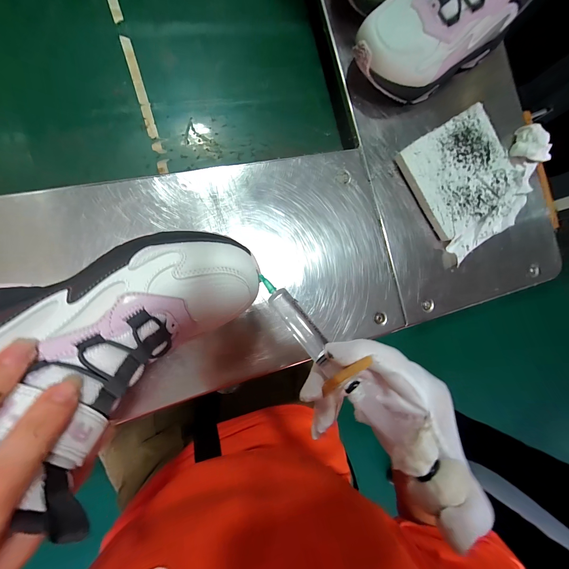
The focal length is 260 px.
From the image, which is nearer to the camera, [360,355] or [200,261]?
[360,355]

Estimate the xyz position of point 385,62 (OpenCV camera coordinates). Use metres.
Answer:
(0.115, -0.252, 0.296)

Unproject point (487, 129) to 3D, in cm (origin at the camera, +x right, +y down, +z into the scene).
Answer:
(28.0, -21.5, 36.0)

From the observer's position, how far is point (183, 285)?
0.178 metres

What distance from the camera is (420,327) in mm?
1037

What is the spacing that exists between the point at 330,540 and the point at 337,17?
1.706ft

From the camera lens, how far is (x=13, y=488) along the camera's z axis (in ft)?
0.324

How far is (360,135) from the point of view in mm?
336

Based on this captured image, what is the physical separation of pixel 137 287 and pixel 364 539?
0.227 meters

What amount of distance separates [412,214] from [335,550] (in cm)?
34.5

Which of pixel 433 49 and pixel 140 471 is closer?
pixel 433 49

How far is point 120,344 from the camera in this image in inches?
6.27

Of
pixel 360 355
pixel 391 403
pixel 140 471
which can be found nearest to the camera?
pixel 360 355

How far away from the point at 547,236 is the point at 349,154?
0.334 meters

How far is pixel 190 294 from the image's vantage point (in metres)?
0.182

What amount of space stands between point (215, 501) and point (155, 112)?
40.7cm

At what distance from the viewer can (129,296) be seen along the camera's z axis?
164 mm

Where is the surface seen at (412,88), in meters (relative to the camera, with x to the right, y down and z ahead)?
(0.160, -0.244, 0.324)

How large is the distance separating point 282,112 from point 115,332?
1.160ft

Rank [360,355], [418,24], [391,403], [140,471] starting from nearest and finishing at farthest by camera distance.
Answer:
[360,355]
[391,403]
[418,24]
[140,471]

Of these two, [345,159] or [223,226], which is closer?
[223,226]

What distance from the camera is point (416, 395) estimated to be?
0.553 feet

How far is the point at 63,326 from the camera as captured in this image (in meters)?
0.152
